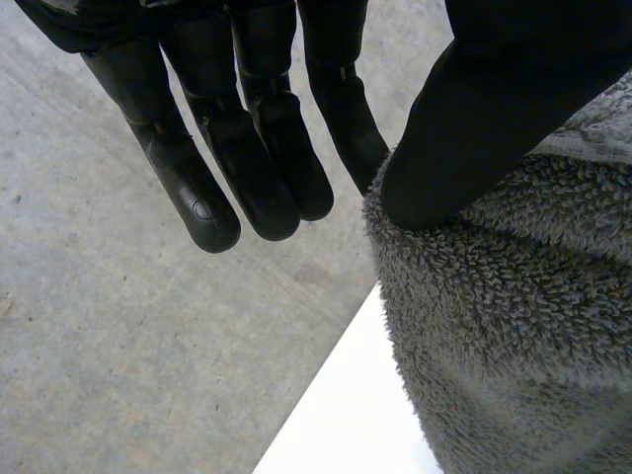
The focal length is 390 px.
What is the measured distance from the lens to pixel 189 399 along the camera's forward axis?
553 millimetres

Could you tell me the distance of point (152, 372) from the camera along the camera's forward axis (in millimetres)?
542

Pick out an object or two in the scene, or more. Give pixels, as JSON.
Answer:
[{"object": "grey towel", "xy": [513, 336]}]

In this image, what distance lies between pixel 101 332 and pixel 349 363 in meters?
0.344

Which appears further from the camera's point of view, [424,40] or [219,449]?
[424,40]

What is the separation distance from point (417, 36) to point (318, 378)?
65.2cm

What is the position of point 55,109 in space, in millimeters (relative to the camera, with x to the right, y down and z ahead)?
(-366, -184, 537)

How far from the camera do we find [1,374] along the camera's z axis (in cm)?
48.9

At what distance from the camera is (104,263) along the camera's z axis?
1.762 feet

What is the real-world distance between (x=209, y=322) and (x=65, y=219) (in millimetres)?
243

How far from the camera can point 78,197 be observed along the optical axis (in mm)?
536

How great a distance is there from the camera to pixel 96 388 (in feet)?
1.702

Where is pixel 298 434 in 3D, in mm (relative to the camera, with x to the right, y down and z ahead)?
(-25, 266, 529)

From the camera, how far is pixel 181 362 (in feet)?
1.820

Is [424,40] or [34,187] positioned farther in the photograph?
[424,40]

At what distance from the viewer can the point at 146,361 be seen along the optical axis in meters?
0.541

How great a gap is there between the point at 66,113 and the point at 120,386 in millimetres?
390

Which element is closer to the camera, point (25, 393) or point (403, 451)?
point (403, 451)
